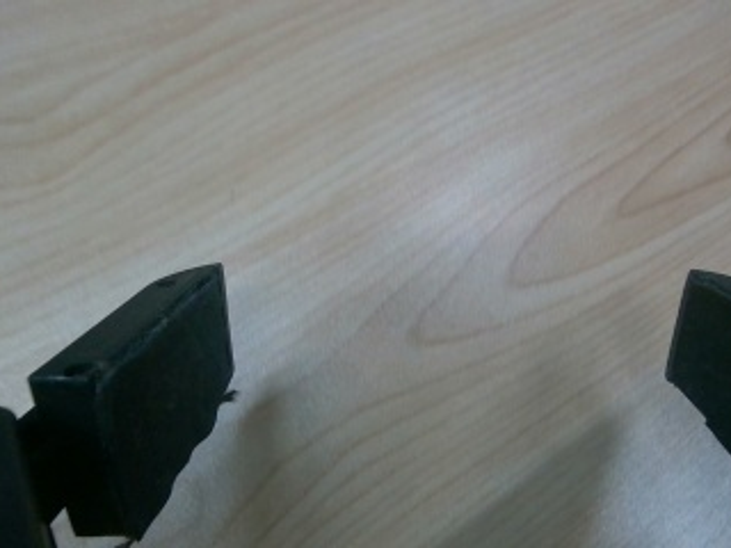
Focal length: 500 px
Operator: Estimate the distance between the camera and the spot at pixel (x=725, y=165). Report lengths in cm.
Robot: Approx. 13.8 centimetres
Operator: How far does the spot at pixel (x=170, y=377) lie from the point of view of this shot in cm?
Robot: Approx. 7.5 centimetres
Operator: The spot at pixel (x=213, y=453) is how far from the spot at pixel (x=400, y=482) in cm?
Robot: Approx. 3.9 centimetres
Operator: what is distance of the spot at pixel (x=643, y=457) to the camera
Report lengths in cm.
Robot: Approx. 9.9 centimetres
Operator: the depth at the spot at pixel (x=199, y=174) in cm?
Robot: Approx. 14.0 centimetres
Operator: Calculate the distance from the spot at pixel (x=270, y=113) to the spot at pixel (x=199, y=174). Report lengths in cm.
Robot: Approx. 2.9 centimetres
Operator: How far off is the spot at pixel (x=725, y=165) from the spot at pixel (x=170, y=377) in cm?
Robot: Approx. 15.7 centimetres
